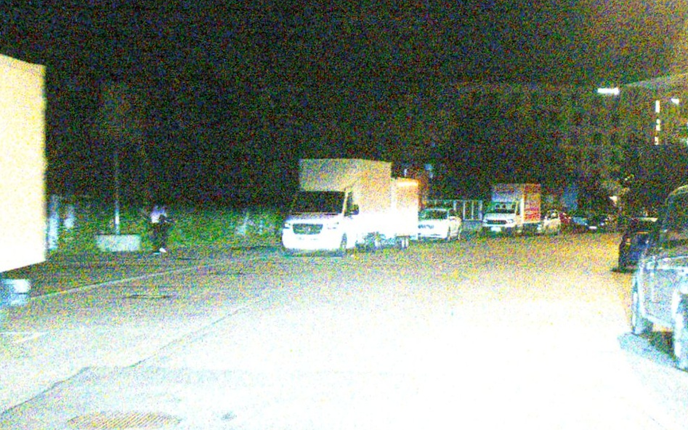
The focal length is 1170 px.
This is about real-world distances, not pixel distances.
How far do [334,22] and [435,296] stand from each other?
22.4 m

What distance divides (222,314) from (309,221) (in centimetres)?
2049

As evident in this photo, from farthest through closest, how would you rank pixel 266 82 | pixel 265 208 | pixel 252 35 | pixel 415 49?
pixel 415 49 → pixel 265 208 → pixel 252 35 → pixel 266 82

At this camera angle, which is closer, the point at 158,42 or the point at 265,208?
the point at 158,42

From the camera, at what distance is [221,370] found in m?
11.7

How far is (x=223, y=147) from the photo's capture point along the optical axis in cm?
4665

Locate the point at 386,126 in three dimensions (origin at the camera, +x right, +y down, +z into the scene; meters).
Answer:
(2.01, -3.92, 54.60)

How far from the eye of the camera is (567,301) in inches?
874

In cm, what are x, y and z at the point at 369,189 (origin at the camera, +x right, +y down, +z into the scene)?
(89, -87, 4098)

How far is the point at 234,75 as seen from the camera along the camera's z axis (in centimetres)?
3834

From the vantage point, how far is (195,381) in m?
11.0

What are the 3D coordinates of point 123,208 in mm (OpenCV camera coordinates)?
(-7300, -199, 39290)

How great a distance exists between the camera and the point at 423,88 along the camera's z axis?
56.8 metres

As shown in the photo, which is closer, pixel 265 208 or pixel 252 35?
pixel 252 35

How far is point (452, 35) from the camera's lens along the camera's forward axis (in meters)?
59.0

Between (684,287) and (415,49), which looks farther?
(415,49)

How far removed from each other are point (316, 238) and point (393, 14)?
18686 mm

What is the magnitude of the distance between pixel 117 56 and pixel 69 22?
176 centimetres

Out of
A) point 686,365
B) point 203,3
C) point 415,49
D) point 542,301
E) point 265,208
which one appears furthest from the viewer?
point 415,49

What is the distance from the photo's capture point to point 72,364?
1214cm

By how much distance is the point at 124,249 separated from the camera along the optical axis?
124 ft

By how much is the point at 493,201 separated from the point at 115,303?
177 ft

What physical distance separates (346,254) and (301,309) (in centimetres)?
1939
